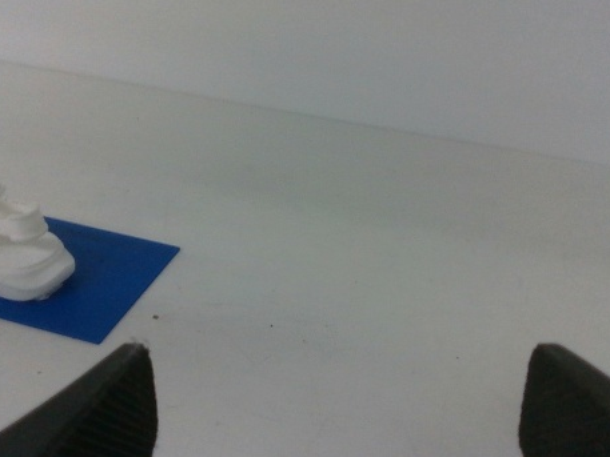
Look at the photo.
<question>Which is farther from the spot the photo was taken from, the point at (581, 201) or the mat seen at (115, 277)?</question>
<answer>The point at (581, 201).</answer>
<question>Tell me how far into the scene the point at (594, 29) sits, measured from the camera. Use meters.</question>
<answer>Approximately 0.539 meters.</answer>
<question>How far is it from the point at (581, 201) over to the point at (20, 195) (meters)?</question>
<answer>Approximately 0.467 meters.</answer>
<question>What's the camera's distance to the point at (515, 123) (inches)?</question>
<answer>Approximately 23.4 inches.</answer>
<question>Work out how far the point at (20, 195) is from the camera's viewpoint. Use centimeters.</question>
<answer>Approximately 45.1 centimeters.</answer>
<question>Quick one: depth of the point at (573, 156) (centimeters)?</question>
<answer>Approximately 60.1 centimeters.</answer>
